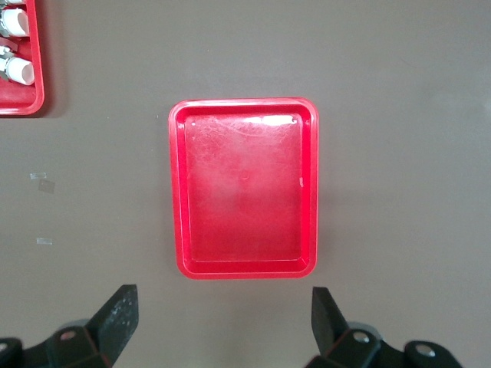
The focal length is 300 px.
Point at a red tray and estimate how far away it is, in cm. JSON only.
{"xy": [244, 165], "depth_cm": 56.5}
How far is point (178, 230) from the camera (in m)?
0.56
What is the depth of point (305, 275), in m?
0.57
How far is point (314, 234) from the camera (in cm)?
56.4
